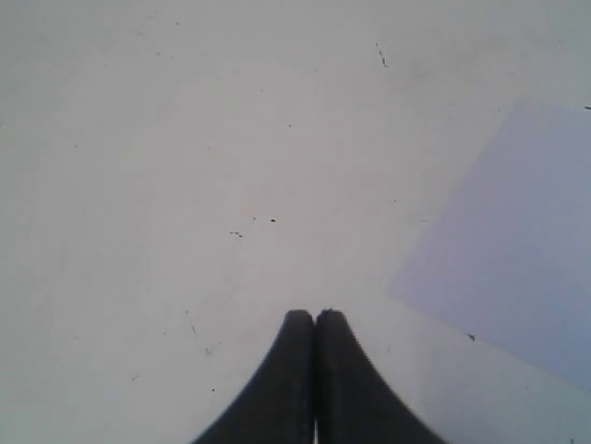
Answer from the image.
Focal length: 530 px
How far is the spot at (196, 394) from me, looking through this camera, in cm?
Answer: approximately 24.9 cm
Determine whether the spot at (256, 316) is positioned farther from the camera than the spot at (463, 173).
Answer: no
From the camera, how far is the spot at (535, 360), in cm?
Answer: approximately 24.5 cm
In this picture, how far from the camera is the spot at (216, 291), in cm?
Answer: approximately 29.1 cm
